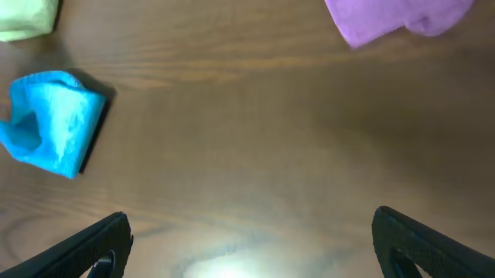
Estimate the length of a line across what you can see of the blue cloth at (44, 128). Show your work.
True span ≈ 14.0 cm
Edges: (31, 163), (65, 72)
Span in pixels = √((65 - 31)² + (163 - 72)²) = 97 px
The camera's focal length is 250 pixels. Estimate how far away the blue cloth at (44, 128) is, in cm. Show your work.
Depth = focal length · true span / span in pixels = 250 · 14.0 / 97 = 36.1 cm
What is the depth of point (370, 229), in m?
0.219
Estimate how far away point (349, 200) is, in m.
0.231
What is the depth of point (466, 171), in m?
0.207
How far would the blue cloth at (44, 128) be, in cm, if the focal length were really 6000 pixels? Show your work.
Depth = focal length · true span / span in pixels = 6000 · 14.0 / 97 = 866.0 cm
